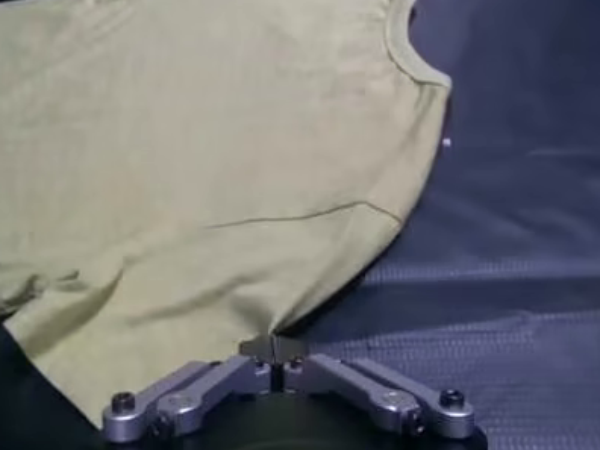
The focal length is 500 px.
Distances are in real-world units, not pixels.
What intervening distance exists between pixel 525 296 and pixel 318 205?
120mm

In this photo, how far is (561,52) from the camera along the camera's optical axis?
0.385 m

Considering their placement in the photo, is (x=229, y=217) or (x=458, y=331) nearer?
(x=458, y=331)

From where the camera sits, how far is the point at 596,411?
8.51 inches

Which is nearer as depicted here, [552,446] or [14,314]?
[552,446]

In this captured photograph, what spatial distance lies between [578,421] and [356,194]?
0.157 metres

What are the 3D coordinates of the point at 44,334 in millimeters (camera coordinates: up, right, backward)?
(-58, -136, -251)

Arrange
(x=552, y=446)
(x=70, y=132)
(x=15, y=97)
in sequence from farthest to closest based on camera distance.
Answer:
(x=15, y=97)
(x=70, y=132)
(x=552, y=446)

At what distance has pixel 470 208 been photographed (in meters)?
0.295

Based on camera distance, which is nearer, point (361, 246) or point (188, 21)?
point (361, 246)

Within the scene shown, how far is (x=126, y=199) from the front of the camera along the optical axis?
32.9 centimetres

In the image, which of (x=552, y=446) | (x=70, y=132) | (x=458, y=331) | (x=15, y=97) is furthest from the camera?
(x=15, y=97)

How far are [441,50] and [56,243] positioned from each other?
1.057 feet

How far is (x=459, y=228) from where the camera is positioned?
28.6 cm

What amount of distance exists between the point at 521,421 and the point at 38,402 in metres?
0.225

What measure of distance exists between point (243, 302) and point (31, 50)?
41.5 cm

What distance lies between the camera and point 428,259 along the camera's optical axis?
0.274 m

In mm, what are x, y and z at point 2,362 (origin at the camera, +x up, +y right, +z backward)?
(-76, -163, -255)

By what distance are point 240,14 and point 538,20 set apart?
261 mm

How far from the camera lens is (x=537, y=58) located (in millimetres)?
384

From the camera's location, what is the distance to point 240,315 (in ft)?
0.864

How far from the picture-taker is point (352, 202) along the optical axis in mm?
303

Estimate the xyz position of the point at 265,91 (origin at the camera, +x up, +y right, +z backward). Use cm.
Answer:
(10.6, -2.8, -39.5)
